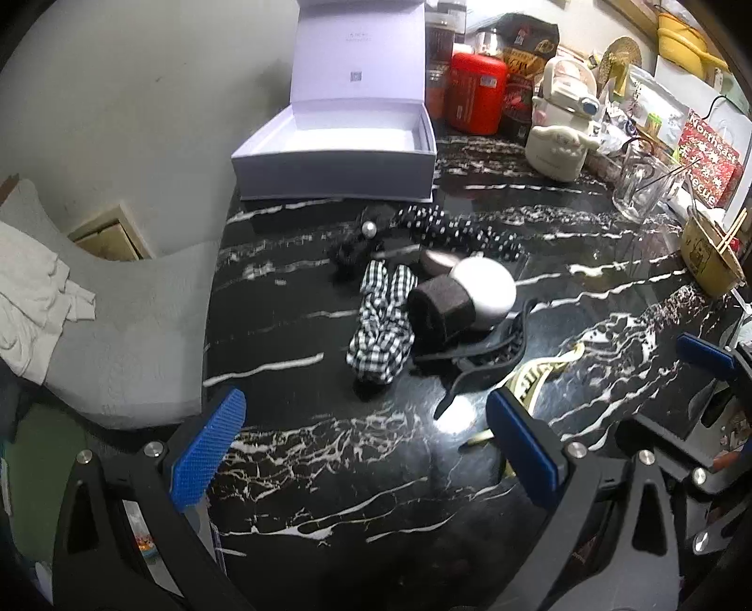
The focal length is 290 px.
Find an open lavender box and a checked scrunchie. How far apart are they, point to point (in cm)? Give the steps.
Open lavender box: pixel (339, 160), depth ≈ 26.6 cm
Checked scrunchie: pixel (383, 320), depth ≈ 18.1 cm
Offset across the image ≈ 15.8 cm
Depth offset = 26.6 − 18.1 = 8.5 cm
Total distance = √(offset across the image² + depth offset²) = √(15.8² + 8.5²) = 17.9 cm
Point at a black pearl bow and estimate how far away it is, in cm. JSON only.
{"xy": [357, 240], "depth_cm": 21.3}
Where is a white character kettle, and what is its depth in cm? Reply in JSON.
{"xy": [562, 137], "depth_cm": 27.3}
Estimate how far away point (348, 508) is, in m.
0.131
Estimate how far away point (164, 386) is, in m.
0.461
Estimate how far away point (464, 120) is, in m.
0.423
